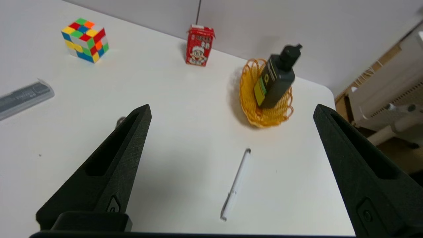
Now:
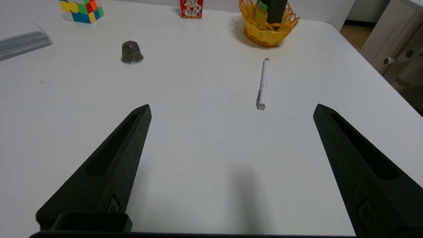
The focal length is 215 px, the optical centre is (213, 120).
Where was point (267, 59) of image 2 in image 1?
[248, 151]
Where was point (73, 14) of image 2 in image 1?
[77, 52]
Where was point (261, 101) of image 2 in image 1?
[224, 214]
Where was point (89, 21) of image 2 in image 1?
[92, 61]
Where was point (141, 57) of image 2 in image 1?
hidden
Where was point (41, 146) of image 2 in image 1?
out of view
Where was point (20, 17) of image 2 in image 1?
[26, 43]
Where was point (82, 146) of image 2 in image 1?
out of view
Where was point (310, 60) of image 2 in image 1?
[291, 152]
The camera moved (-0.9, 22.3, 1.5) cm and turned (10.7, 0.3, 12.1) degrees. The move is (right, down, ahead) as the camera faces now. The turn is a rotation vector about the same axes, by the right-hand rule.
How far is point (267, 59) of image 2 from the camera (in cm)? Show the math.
In image 1: (248, 151)
Lens distortion: small
Without the rotation = (248, 151) rotated by (-10.7, -0.3, -12.1) degrees = (259, 185)
Parallax in y = 185 - 59 = 126 px
Pixels from centre = 185 - 120 = 65 px
Depth = (focal length * move down - pixels from centre * move ahead) / parallax = (215 * 22.3 - 65 * 1.5) / 126 = (4794.5 - 97.5) / 126 = 4697 / 126 = 37.3 cm
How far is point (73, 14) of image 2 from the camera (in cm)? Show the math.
In image 1: (77, 52)
Lens distortion: small
Without the rotation = (77, 52) rotated by (-10.7, -0.3, -12.1) degrees = (72, 123)
Parallax in y = 123 - 14 = 109 px
Pixels from centre = 123 - 120 = 3 px
Depth = (focal length * move down - pixels from centre * move ahead) / parallax = (215 * 22.3 - 3 * 1.5) / 109 = (4794.5 - 4.5) / 109 = 4790 / 109 = 43.9 cm
